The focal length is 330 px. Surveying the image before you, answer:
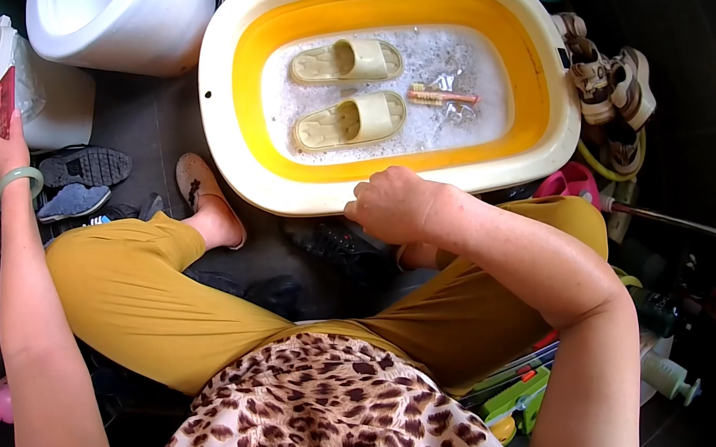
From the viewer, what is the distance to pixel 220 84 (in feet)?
1.68

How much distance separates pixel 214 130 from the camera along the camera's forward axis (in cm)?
50.2

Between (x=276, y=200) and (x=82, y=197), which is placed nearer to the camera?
(x=276, y=200)

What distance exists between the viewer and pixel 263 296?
0.66 meters

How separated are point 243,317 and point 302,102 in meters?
0.48

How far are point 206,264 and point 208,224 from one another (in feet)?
0.63

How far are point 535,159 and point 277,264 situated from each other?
0.59m

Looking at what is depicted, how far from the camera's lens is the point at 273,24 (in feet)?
1.81

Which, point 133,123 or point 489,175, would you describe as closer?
point 489,175

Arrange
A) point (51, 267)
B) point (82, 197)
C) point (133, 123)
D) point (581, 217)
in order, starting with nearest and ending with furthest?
point (51, 267)
point (581, 217)
point (82, 197)
point (133, 123)

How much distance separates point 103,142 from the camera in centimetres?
65.8

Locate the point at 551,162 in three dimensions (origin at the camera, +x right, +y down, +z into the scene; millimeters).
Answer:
(390, -114, 555)

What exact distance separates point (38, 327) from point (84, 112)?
74.7 centimetres

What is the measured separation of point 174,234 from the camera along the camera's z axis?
0.44 meters

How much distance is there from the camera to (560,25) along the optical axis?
54.7 centimetres

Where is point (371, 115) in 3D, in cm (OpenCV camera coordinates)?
(3.1, -21.3, 62.4)

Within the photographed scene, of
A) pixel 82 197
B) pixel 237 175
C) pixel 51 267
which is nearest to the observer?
pixel 51 267

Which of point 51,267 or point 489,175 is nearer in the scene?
point 51,267

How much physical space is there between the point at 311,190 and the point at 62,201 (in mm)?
649

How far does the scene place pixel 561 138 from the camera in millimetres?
554

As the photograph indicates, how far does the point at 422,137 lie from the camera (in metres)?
0.70

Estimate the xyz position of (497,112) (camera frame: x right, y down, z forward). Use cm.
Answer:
(35.3, -26.4, 71.4)

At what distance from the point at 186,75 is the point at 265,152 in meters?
0.32
